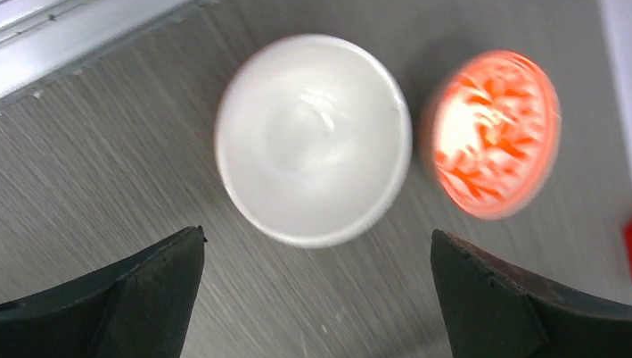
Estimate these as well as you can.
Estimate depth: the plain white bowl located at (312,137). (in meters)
0.267 meters or so.
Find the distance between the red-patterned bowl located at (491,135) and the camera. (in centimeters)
I'd say 31.5 centimeters.
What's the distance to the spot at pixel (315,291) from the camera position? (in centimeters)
Around 29.8 centimeters.
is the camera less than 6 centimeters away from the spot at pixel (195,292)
No
